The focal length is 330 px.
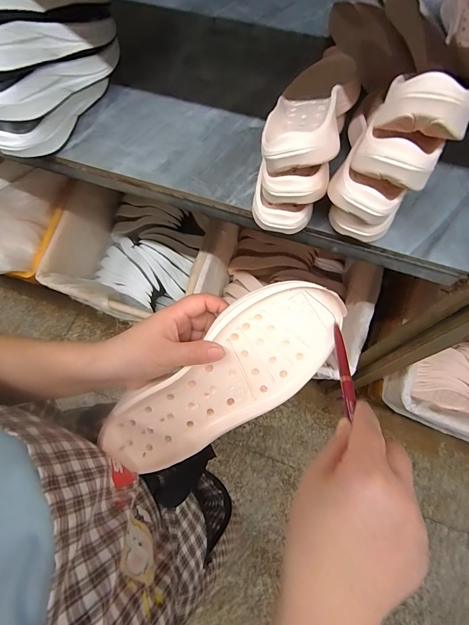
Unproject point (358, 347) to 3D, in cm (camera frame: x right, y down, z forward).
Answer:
(32.2, 9.1, 84.7)

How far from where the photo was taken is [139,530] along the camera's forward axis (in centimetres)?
27.6

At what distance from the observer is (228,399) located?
12.77 inches

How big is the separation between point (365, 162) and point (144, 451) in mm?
379

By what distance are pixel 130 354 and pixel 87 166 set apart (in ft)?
1.270

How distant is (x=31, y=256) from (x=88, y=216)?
9.70 inches

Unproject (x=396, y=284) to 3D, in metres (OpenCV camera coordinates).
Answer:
(0.546, -0.095, 1.099)

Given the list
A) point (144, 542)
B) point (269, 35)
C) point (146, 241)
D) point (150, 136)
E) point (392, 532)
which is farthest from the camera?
point (146, 241)

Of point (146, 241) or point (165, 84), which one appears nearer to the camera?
point (165, 84)

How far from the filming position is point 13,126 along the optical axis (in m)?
0.473

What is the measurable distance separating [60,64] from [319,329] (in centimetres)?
52.6

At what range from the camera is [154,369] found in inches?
11.64

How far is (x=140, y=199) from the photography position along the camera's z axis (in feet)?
3.801

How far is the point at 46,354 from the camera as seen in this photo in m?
0.306

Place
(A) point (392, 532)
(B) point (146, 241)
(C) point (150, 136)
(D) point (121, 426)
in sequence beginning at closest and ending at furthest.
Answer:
(A) point (392, 532) → (D) point (121, 426) → (C) point (150, 136) → (B) point (146, 241)

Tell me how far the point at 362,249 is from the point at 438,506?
114.0 centimetres

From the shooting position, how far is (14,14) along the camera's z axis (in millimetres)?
407

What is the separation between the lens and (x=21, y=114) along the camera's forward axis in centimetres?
44.9

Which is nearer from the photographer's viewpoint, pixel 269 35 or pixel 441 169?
pixel 441 169

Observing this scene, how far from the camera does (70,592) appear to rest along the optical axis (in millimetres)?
179

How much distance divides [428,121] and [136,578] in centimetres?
44.1

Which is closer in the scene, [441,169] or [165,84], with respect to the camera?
[441,169]

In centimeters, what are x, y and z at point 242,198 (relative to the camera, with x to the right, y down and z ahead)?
(1.1, -17.2, 49.1)
